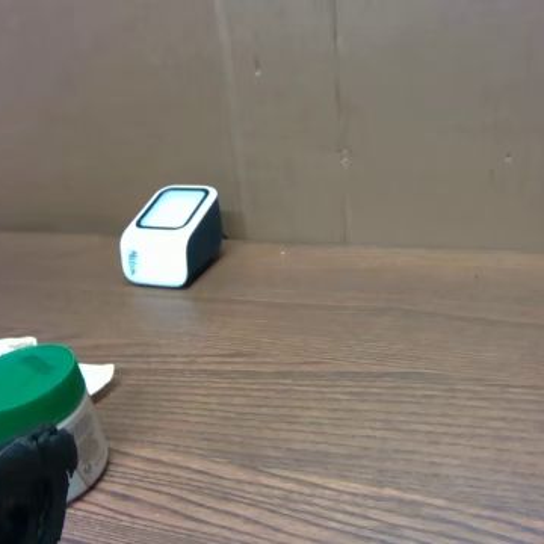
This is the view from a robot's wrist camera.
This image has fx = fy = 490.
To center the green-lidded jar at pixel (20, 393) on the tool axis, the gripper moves 17.4 centimeters to the left and 10.9 centimeters down.
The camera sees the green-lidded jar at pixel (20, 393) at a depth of 27.8 centimeters.
